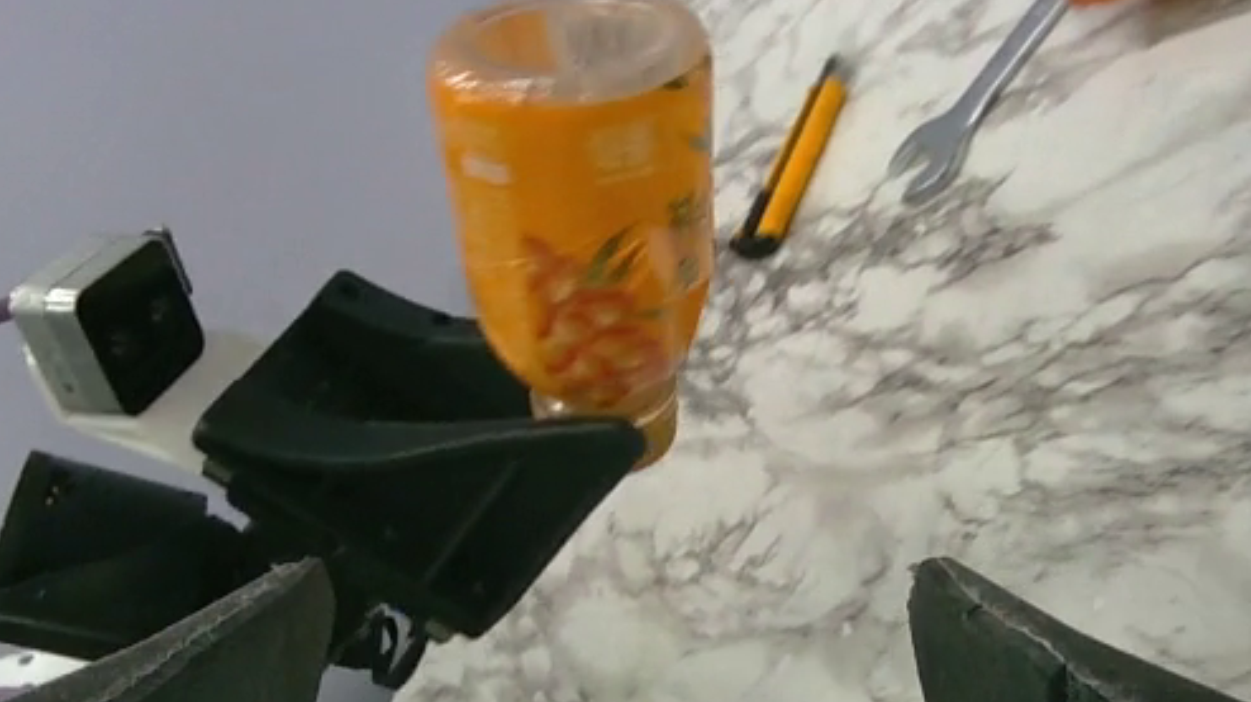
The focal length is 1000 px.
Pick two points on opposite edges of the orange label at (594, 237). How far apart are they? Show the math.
Real span ~ 5.8 cm
Edge pixels: (462, 247), (712, 230)
Span in the image = sqrt((712 - 462)**2 + (247 - 230)**2) = 251 px
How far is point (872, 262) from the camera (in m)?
0.565
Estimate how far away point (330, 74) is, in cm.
86.7
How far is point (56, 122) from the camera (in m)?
0.750
